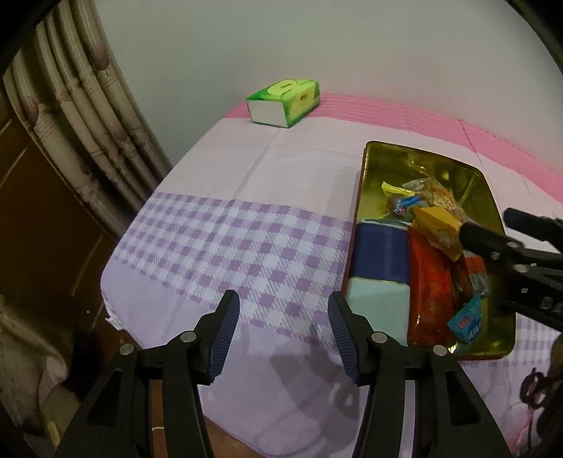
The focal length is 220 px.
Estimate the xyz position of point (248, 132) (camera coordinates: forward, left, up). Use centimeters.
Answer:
(39.5, 6.7, 21.3)

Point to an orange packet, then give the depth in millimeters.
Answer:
[436,218], 157 millimeters

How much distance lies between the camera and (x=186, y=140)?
77.8 cm

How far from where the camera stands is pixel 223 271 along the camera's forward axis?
0.754 ft

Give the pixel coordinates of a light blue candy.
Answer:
(466, 322)

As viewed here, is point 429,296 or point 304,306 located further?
point 304,306

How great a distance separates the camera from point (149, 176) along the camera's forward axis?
0.84 meters

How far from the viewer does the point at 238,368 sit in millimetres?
171

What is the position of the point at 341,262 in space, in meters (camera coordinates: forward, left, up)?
(0.214, -0.060, -0.025)

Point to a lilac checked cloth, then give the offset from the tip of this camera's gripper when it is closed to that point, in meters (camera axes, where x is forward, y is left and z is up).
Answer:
[218,240], offset (0.125, 0.077, 0.033)

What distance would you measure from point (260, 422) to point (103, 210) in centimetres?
94.2

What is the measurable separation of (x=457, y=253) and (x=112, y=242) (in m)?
1.22

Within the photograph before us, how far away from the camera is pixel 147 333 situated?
20.1 centimetres

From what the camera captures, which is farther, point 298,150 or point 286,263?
point 298,150

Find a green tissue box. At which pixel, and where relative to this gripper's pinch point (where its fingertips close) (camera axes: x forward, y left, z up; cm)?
[285, 102], offset (20.7, -0.6, 28.1)

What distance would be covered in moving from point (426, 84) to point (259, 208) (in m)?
0.49

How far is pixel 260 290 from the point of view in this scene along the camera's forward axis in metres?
0.21

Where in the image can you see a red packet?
[428,282]

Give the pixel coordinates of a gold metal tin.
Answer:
[366,183]

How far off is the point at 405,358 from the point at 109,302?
349mm

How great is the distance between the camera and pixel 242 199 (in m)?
0.28

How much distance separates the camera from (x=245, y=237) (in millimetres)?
249

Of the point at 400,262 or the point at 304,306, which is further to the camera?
the point at 304,306
